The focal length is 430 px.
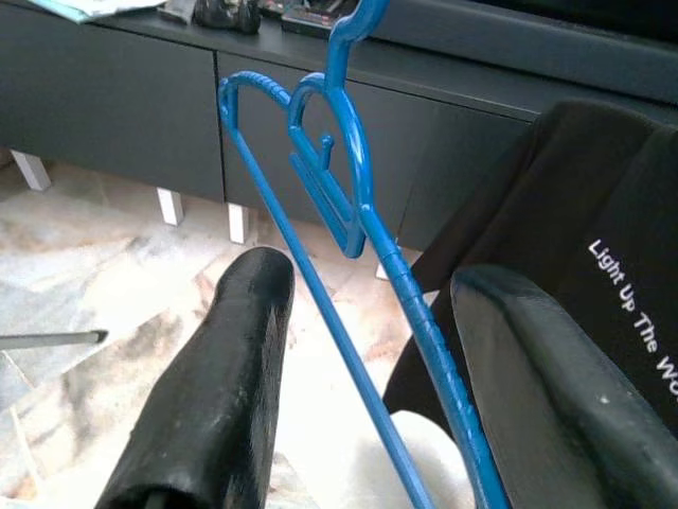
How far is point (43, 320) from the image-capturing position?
2.960ft

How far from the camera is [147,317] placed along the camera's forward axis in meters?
0.942

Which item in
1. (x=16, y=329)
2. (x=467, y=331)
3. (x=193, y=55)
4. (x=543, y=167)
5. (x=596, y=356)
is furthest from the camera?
(x=16, y=329)

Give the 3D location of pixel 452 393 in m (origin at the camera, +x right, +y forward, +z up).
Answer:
(0.026, 0.100, -0.032)

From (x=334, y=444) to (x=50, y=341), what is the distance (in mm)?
542

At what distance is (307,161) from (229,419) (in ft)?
0.420

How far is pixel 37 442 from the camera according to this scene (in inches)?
29.20

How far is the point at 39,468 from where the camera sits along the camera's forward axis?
71.6 centimetres

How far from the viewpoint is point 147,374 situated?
33.56 inches

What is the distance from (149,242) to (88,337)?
0.320 meters

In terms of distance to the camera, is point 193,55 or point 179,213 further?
point 179,213

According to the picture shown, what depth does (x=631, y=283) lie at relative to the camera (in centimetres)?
31.2

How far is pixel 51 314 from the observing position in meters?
0.916

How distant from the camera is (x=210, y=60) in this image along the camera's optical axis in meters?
0.700

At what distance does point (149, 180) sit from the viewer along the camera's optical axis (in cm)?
92.0

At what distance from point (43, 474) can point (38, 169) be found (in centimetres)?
79.4

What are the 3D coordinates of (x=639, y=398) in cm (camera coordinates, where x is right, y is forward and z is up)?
(4.2, 6.1, -2.0)

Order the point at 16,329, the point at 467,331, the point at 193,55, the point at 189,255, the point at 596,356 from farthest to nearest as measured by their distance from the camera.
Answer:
the point at 189,255 → the point at 16,329 → the point at 193,55 → the point at 467,331 → the point at 596,356

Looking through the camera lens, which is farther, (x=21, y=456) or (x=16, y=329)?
(x=16, y=329)

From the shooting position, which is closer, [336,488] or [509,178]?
[509,178]

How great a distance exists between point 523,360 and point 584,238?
0.332 metres

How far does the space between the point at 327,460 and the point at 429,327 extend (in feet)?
2.529

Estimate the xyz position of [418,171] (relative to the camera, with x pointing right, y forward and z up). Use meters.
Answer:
(0.134, 0.756, 0.150)
